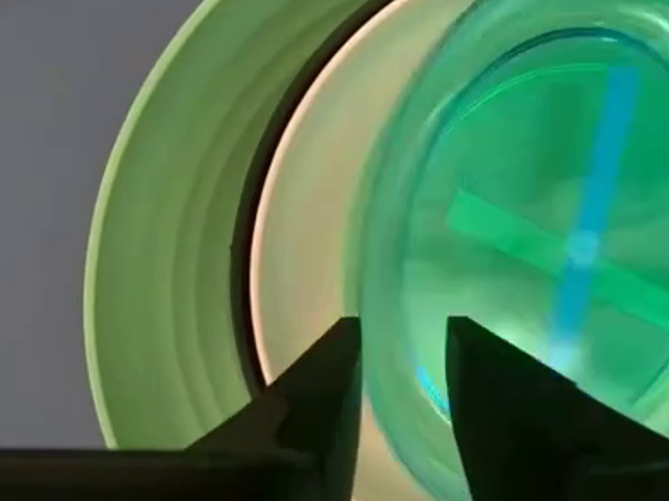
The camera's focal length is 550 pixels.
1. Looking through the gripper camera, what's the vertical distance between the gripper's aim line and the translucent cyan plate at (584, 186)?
Up: 0.9 cm
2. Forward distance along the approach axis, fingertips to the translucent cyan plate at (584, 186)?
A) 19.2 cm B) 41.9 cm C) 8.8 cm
C
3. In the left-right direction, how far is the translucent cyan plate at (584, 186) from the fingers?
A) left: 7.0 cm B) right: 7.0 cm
B
